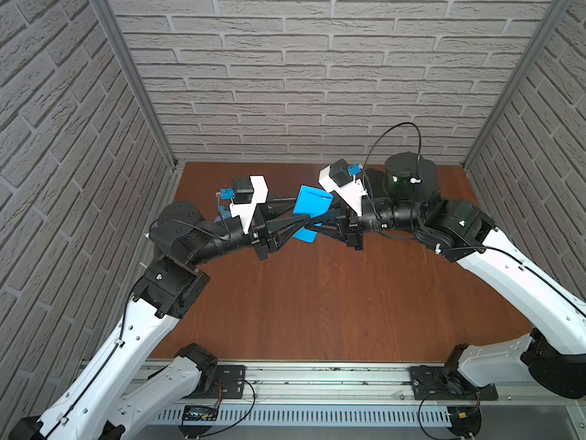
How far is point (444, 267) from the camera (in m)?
0.954
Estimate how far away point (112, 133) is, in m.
0.886
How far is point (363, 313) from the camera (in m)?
0.867
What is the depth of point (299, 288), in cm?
90.9
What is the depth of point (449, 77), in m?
0.988
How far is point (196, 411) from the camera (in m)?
0.734
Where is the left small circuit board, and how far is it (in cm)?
(207, 413), 72.0 cm
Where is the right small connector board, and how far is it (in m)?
(465, 420), 0.710 m
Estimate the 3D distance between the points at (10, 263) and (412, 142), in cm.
118.4
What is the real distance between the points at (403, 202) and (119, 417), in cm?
54.6
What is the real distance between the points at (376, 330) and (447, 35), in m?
0.852
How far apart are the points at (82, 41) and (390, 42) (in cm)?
81.1
